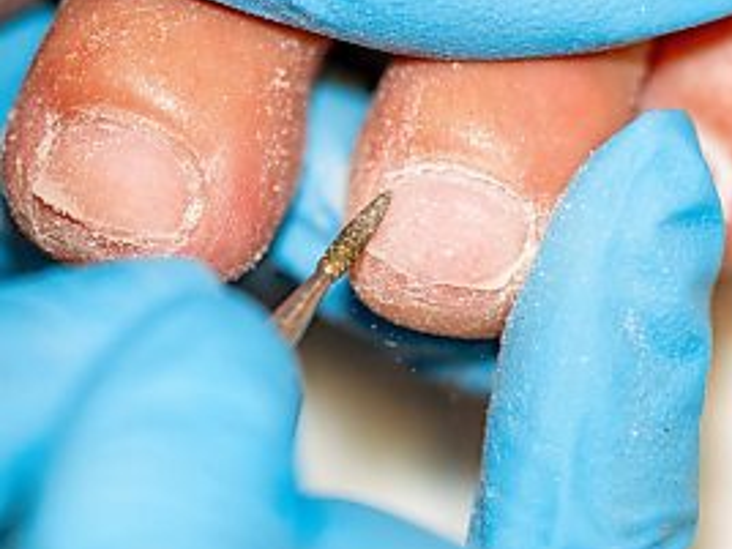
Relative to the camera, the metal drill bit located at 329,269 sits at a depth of 20.0 centimeters.
